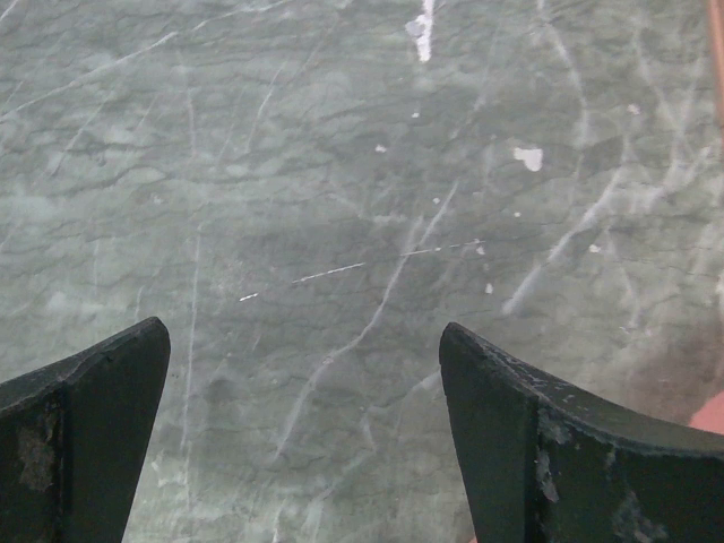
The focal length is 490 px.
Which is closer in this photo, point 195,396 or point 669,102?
point 195,396

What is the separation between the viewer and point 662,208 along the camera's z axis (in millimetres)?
209

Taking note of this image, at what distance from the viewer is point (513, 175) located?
0.211m

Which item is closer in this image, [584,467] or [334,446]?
[584,467]

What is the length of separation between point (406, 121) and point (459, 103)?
25 millimetres

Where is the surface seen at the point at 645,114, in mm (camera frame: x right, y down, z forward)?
(123, -68, 223)

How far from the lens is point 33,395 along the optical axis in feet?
0.271

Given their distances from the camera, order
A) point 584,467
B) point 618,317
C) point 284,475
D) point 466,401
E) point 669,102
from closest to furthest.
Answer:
point 584,467, point 466,401, point 284,475, point 618,317, point 669,102

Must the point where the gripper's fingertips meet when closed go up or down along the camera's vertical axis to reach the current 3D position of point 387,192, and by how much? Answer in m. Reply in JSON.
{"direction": "up", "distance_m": 0.051}

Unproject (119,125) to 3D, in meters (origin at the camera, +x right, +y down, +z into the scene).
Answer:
(-0.109, -0.066, 0.211)

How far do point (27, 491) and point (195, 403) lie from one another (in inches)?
4.13

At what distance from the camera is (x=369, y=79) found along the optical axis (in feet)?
0.730

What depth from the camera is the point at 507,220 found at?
205 mm

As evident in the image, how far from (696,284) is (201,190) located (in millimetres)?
202

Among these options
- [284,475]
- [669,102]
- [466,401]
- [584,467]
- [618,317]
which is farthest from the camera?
[669,102]

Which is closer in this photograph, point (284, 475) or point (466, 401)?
point (466, 401)

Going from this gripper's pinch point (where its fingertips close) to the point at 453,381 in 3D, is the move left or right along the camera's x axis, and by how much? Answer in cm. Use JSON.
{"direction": "right", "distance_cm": 4.3}

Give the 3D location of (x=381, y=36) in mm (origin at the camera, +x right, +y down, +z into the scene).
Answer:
(9, -110, 230)

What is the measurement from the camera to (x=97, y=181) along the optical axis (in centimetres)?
20.2

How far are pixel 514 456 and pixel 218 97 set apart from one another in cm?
19.2

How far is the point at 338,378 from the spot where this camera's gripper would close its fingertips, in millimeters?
42

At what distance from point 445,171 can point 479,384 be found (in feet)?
0.387

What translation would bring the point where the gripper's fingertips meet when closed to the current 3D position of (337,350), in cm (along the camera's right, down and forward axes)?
(0.9, 1.2, 3.8)

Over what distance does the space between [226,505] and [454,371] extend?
9.7cm

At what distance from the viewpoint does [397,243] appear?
20.0cm

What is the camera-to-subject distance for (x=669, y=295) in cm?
19.8

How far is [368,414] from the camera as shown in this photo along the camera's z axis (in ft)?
0.590
